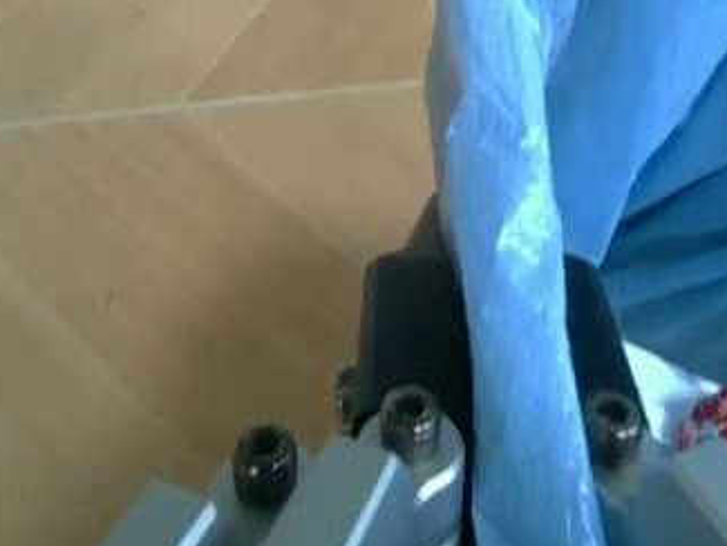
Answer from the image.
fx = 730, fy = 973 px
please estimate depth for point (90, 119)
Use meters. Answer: 0.52 m.
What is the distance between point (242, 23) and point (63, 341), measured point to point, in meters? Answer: 0.22 m.
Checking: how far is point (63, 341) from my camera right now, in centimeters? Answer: 46 cm.
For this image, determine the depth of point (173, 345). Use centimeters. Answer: 46 cm.
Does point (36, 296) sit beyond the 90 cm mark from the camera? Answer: No.
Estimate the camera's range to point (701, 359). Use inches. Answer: 9 in.
